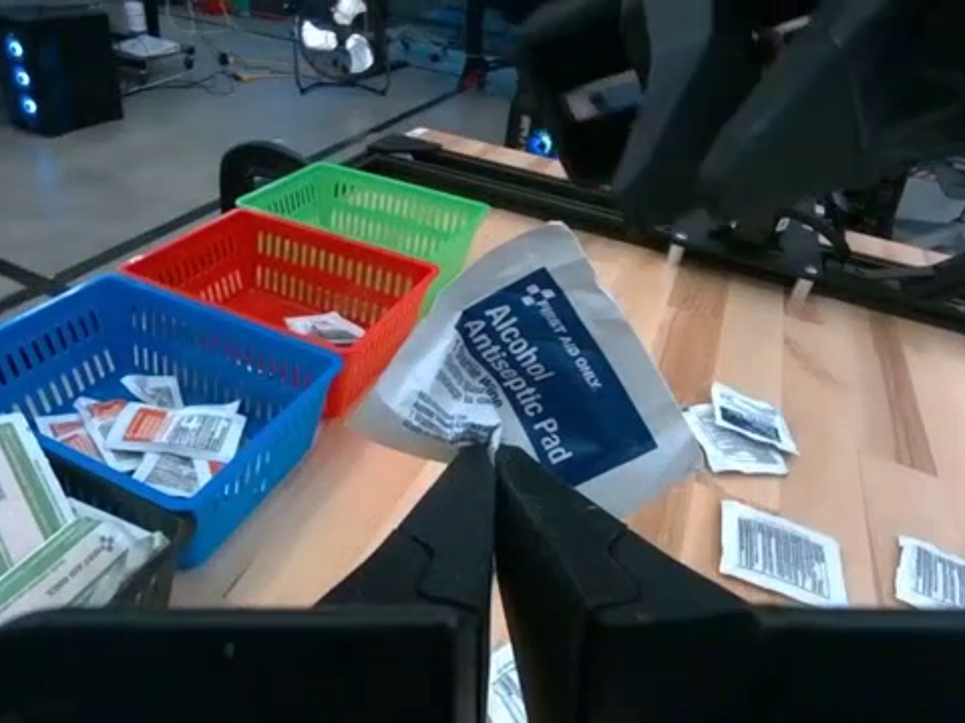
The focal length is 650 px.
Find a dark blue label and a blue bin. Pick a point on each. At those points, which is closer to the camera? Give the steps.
Dark blue label: at (525, 338), depth ≈ 9.7 cm
Blue bin: at (119, 330), depth ≈ 35.9 cm
Depths: 9.7 < 35.9
Closer to the camera: dark blue label
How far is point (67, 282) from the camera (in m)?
2.00
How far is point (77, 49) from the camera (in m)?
2.94
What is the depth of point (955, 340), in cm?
50.8
